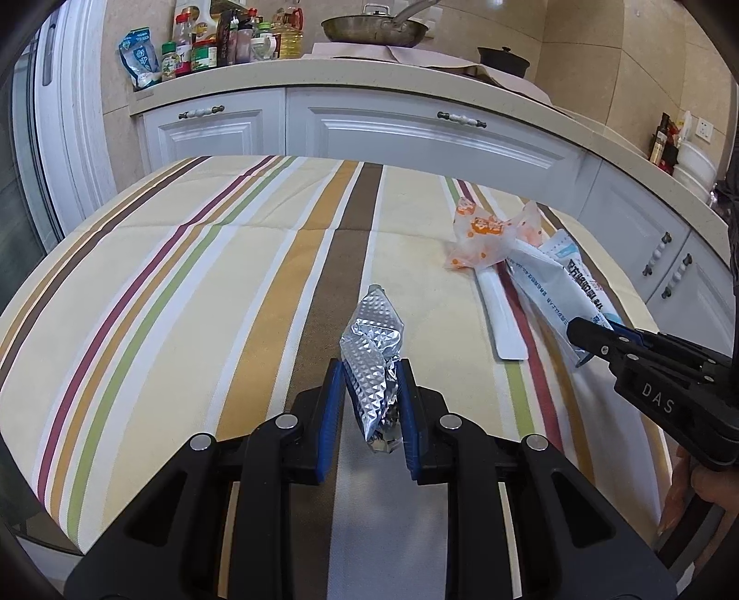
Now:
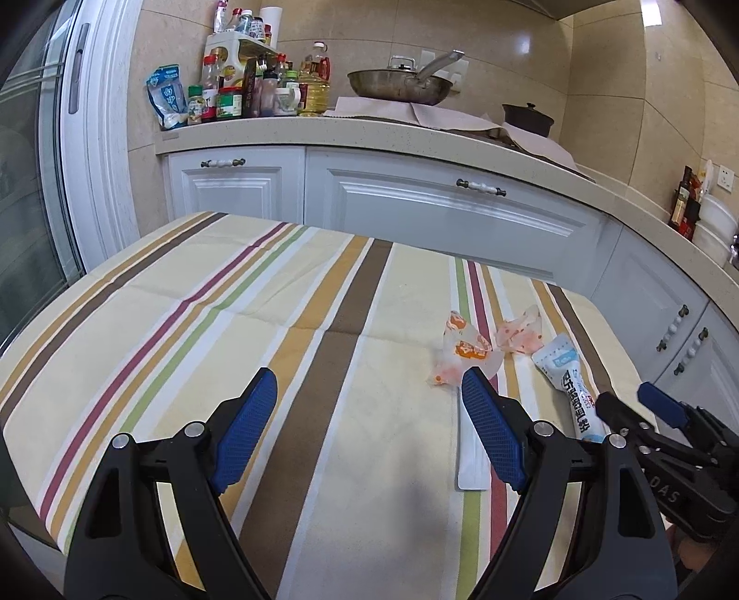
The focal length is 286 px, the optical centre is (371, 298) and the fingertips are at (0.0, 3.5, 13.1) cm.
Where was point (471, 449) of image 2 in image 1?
[502, 319]
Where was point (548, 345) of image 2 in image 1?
[548, 242]
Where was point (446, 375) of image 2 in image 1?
[462, 259]
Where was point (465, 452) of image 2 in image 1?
[497, 322]
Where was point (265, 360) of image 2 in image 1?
[278, 259]
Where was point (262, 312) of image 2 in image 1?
[267, 221]
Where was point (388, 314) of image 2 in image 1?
[392, 215]
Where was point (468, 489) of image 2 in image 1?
[508, 359]
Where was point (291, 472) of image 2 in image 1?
[324, 360]
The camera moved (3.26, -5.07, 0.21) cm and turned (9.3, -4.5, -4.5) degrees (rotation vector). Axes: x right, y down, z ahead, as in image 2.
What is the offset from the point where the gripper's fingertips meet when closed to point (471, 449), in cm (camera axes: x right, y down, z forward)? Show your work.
Match in image 1: (502, 319)
Lens distortion: too large to triangulate
Depth by eye ≈ 16.3 cm
Right of the camera ≈ 6.7 cm
Down from the camera ≈ 10.1 cm
Offset = (right, down, depth) − fingertips = (6.7, 10.1, 16.3) − (0.0, 3.5, 13.1) = (6.7, 6.6, 3.2) cm
If I closed now, would that point be between the fingertips? no
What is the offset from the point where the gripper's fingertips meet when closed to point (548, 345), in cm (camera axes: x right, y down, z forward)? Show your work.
Match in image 1: (548, 242)
Lens distortion: too large to triangulate
Depth by eye ≈ 24.1 cm
Right of the camera ≈ 17.6 cm
Down from the camera ≈ 4.7 cm
Offset = (right, down, depth) − fingertips = (17.6, 4.7, 24.1) − (0.0, 3.5, 13.1) = (17.6, 1.2, 11.0) cm
If I closed now, would that point be between the fingertips? no
